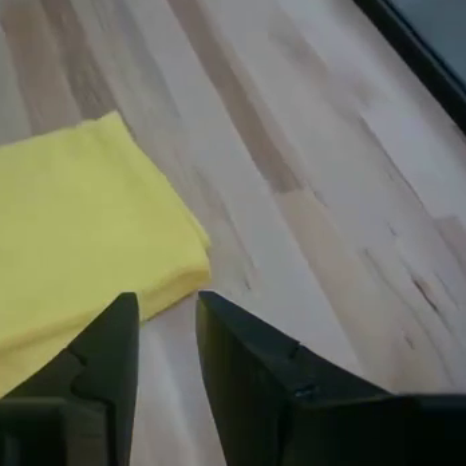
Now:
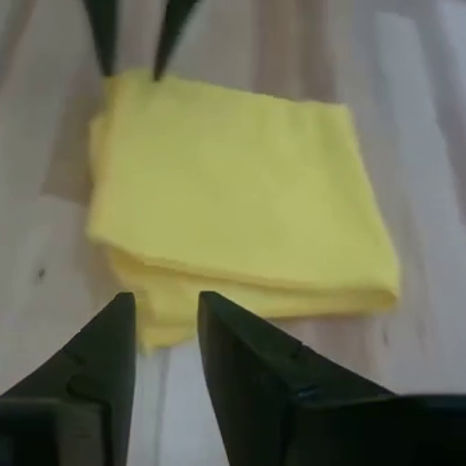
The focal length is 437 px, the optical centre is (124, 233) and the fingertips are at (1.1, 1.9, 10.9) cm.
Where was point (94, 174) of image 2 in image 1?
out of view
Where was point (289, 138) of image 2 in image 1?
[74, 166]
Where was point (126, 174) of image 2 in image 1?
out of view
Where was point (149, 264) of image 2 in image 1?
out of view
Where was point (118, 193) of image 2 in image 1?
out of view
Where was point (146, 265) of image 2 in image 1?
out of view
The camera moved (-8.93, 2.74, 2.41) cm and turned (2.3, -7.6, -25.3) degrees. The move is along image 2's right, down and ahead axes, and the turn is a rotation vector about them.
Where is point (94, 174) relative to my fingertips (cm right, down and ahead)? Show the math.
Match in image 1: out of view, so can't triangulate
Depth ~ 26.4 cm
Right of the camera = (x - centre x) * depth / focal length = (94 - 124) * 26.4 / 437 = -1.8 cm
Down from the camera = (y - centre y) * depth / focal length = (174 - 233) * 26.4 / 437 = -3.6 cm
Offset = (right, down, depth) - fingertips = (-1.8, -3.6, 26.4) - (1.1, 1.9, 10.9) = (-2.9, -5.5, 15.5) cm
If I closed now, would that point be between the fingertips? no
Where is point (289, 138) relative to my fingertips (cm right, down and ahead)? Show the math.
Match in image 1: (74, 166)
Lens distortion: small
Without the rotation = (74, 166) rotated by (-2.3, 7.6, 25.3) degrees = (160, 181)
Disparity in x = 160 - 289 = -129 px
Pixels from centre = 160 - 124 = 36 px
Depth = (focal length * move right - pixels from centre * move ahead) / disparity = (437 * (-8.93) - 36 * 2.41) / (-129) = (-3902.41 - 86.76) / (-129) = -3989.17 / (-129) = 30.9 cm
Right of the camera = (x - centre x) * depth / focal length = (289 - 124) * 30.9 / 437 = 11.7 cm
Down from the camera = (y - centre y) * depth / focal length = (138 - 233) * 30.9 / 437 = -6.7 cm
Offset = (right, down, depth) - fingertips = (11.7, -6.7, 30.9) - (1.1, 1.9, 10.9) = (10.6, -8.6, 20.0) cm
If I closed now, would that point be between the fingertips? no
